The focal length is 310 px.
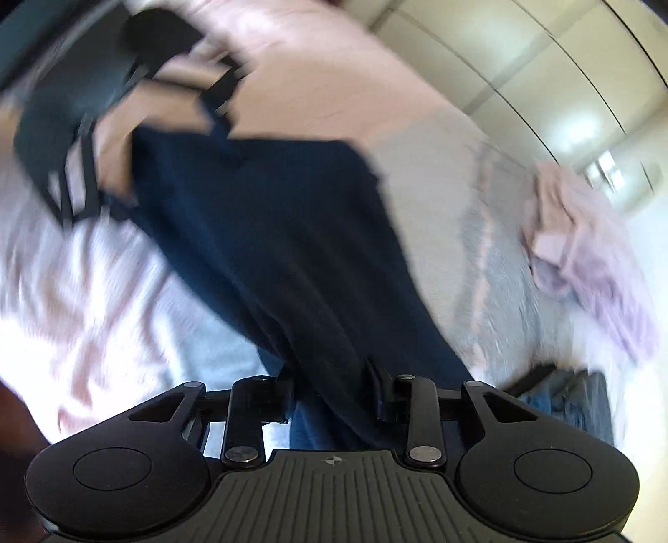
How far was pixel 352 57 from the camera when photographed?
2.204 ft

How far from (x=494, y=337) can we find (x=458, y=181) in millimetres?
328

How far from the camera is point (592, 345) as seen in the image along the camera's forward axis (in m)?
0.416

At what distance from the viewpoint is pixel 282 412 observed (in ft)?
0.299

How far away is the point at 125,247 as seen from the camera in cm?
18.8

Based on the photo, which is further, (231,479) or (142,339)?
(142,339)

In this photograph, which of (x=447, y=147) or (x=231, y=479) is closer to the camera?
(x=231, y=479)

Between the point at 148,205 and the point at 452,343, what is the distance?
0.956ft

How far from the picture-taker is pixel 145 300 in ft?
0.596

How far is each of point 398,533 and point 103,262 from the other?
8.89 inches

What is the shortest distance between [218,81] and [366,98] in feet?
1.455

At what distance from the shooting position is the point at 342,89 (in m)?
0.502

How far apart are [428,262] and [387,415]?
0.270m

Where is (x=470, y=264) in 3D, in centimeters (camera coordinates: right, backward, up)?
(19.2, -39.0, 3.6)

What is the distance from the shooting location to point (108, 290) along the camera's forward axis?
170 mm

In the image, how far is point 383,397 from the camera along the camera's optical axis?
0.095 m

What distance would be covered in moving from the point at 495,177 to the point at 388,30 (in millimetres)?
1706

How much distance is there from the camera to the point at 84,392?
13.2cm

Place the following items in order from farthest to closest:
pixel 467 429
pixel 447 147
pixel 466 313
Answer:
pixel 447 147 > pixel 466 313 > pixel 467 429

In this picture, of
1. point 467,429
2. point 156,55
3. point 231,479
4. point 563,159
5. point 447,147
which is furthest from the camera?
point 563,159

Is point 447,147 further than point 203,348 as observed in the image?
Yes

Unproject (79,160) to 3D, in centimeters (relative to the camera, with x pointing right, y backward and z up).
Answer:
(-17.5, -15.0, 9.2)

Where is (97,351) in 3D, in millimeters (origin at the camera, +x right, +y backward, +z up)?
(-143, -150, -37)
